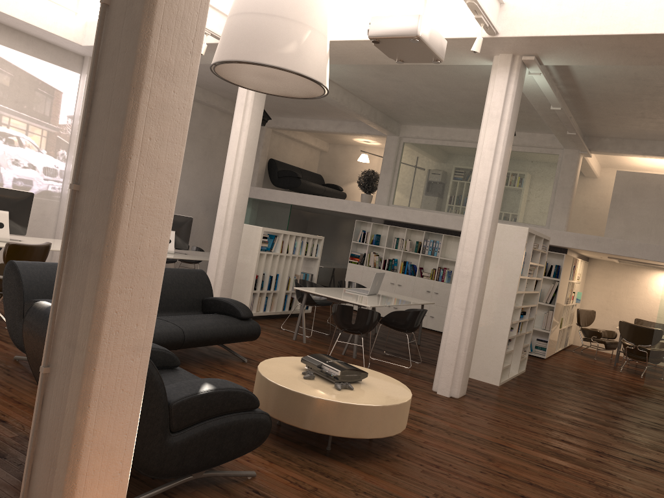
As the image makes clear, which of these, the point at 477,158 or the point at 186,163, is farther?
the point at 186,163

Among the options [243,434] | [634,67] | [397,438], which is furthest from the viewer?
[634,67]

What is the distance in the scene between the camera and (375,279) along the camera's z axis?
11.4 meters

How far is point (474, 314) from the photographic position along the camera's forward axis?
8307 millimetres

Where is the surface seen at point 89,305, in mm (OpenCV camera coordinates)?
(-1194, 276, 2834)

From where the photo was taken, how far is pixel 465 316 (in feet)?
27.3

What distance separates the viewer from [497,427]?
7247mm

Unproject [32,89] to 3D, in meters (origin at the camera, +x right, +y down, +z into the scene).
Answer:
(-6.39, -3.40, 12.28)

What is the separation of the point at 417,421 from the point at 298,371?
182 cm

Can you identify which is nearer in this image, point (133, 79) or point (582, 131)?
point (133, 79)

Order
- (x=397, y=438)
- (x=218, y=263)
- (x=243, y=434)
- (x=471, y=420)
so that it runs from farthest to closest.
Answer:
(x=218, y=263), (x=471, y=420), (x=397, y=438), (x=243, y=434)

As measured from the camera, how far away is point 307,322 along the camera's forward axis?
12.6 m

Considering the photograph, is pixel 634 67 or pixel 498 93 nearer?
pixel 498 93

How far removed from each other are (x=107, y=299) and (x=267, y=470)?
262cm

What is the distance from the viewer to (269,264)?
11809 mm

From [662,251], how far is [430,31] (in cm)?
888

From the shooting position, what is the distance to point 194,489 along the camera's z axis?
4.28 metres

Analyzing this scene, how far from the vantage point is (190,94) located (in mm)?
3068

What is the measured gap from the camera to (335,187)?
20943mm

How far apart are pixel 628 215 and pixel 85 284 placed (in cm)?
1350

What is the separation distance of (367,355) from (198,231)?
28.4 feet

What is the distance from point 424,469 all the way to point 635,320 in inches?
496

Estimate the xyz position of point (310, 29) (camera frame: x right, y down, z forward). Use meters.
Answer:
(-0.23, -2.36, 6.18)
